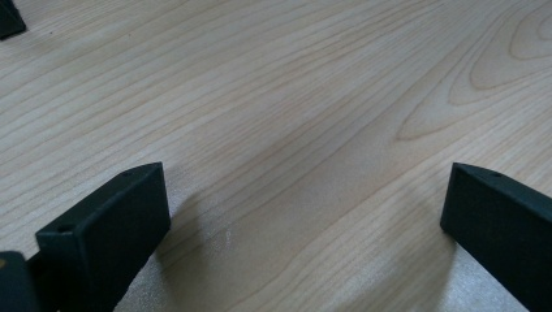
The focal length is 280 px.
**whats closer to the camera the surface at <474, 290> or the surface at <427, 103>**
surface at <474, 290>

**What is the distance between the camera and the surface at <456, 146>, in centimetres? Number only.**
14.8

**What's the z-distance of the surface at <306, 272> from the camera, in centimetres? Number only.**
12.0

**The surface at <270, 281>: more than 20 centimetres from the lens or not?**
No.

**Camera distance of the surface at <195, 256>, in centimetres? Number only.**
12.3

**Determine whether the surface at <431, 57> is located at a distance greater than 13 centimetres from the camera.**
Yes.

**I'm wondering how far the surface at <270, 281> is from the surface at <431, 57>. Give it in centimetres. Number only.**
16.3

